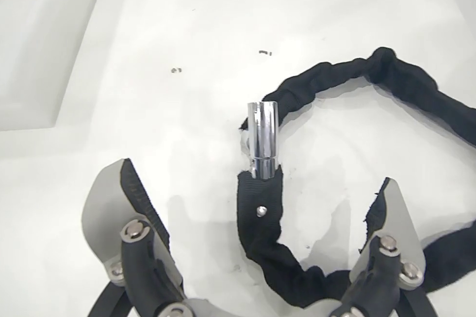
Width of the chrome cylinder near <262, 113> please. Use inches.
0.7 in

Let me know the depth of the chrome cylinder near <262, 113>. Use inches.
5.2 in

